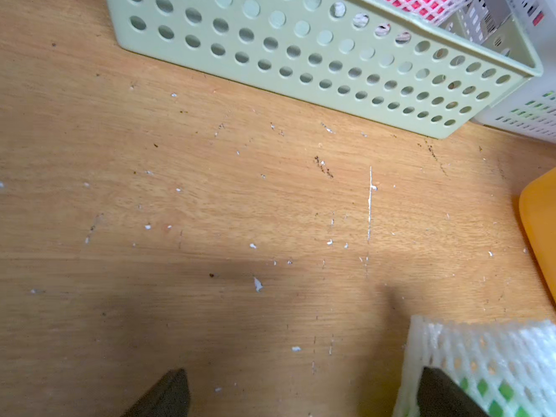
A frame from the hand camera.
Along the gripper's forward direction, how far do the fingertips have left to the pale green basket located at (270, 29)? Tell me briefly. About 5.2 in along the axis.
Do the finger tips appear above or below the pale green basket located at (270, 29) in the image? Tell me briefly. The finger tips appear below the pale green basket located at (270, 29) in the image.
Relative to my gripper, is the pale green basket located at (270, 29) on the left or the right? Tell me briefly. Left!
